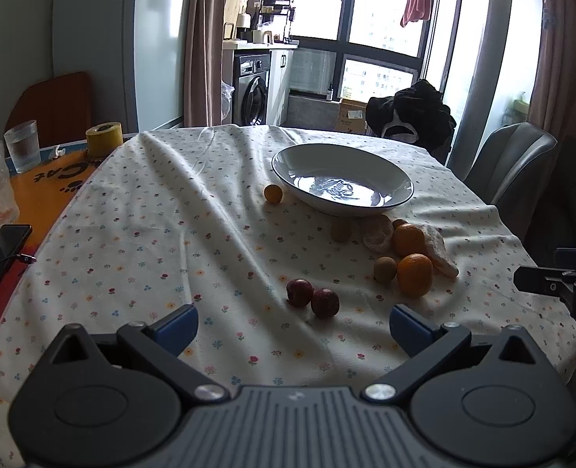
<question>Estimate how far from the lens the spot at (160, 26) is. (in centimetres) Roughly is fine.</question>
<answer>Approx. 85 centimetres</answer>
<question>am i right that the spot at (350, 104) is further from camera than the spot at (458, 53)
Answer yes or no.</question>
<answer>Yes</answer>
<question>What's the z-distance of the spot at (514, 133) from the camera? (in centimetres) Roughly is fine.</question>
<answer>Approx. 98 centimetres</answer>
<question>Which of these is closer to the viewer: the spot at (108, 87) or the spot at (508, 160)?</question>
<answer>The spot at (108, 87)</answer>
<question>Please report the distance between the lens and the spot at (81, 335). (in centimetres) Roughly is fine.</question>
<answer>Approx. 7 centimetres</answer>
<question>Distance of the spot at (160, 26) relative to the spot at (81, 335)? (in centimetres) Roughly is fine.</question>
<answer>Approx. 123 centimetres</answer>
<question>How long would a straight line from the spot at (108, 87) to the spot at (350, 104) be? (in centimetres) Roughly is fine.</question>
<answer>Approx. 214 centimetres</answer>
